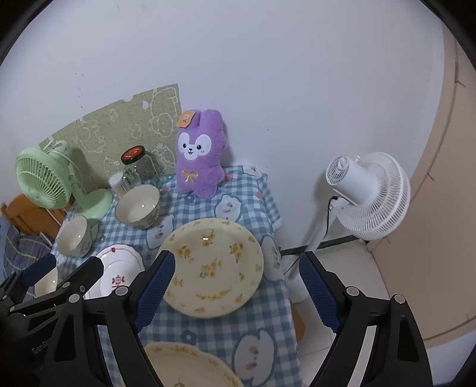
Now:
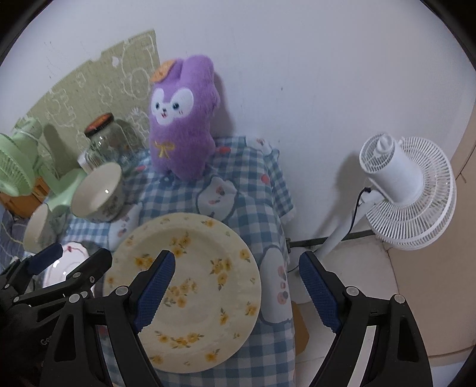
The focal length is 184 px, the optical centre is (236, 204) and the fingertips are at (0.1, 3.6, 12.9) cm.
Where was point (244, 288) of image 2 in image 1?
[253, 257]
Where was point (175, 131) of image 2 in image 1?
[199, 164]
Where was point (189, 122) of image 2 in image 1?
[208, 158]
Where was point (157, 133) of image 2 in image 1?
[185, 165]
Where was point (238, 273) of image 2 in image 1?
[248, 250]
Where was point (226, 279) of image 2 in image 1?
[241, 255]
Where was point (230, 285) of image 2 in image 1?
[243, 258]
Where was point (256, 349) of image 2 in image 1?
[264, 298]
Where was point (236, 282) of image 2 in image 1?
[247, 255]
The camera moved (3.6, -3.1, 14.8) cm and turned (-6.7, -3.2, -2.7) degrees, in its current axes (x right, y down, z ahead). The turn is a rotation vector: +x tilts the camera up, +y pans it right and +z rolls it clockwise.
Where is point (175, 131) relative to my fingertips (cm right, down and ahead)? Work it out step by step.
Same point in image 1: (199, 164)
Lens distortion: too large to triangulate
Depth by eye ≈ 25.9 cm
Right of the camera ≈ -9.6 cm
Down from the camera ≈ -11.4 cm
From the fingertips = (right, down, depth) − fingertips = (-9.6, -11.4, 25.9) − (0.1, 3.6, 12.9) = (-9.7, -15.0, 13.0) cm
If I closed now, would that point be between the fingertips? no
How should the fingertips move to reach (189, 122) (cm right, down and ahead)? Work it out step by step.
Same point in image 1: (208, 158)
Lens distortion: too large to triangulate
Depth by eye ≈ 25.5 cm
Right of the camera ≈ -7.2 cm
Down from the camera ≈ -12.6 cm
From the fingertips = (right, down, depth) − fingertips = (-7.2, -12.6, 25.5) − (0.1, 3.6, 12.9) = (-7.3, -16.2, 12.6) cm
If I closed now, would that point be between the fingertips? no
